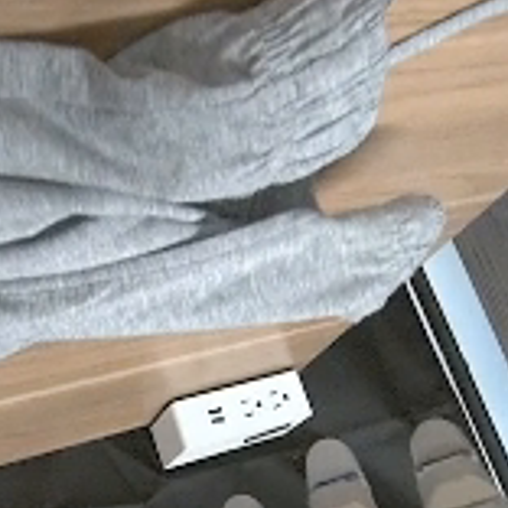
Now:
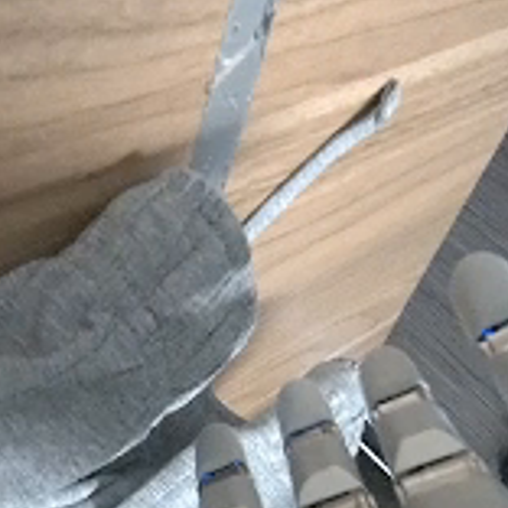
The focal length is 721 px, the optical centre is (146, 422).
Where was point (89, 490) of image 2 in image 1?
[197, 216]
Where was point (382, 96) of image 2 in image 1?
out of view
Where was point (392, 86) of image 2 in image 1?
out of view
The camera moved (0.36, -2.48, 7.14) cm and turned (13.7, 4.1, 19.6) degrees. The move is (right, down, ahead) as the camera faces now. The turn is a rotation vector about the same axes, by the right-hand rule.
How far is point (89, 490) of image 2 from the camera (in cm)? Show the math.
In image 1: (197, 216)
Lens distortion: small, but non-square pixels can throw off triangulation
Depth by eye ≈ 22.2 cm
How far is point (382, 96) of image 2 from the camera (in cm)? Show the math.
In image 1: out of view, so can't triangulate
Depth by eye ≈ 25.3 cm
